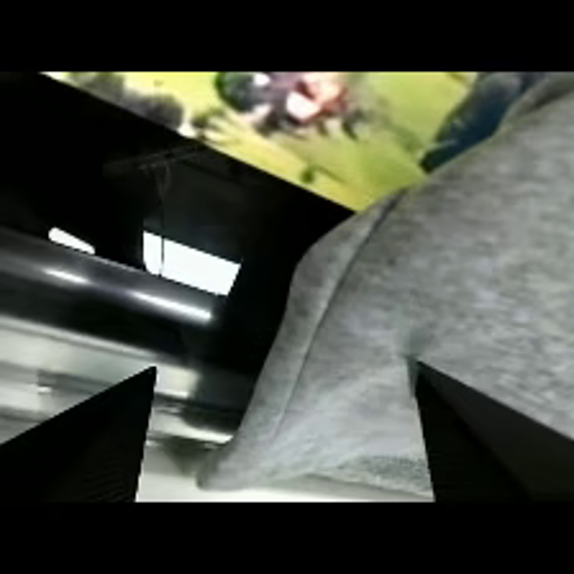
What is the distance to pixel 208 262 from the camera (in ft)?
0.559

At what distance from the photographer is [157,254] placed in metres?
0.167
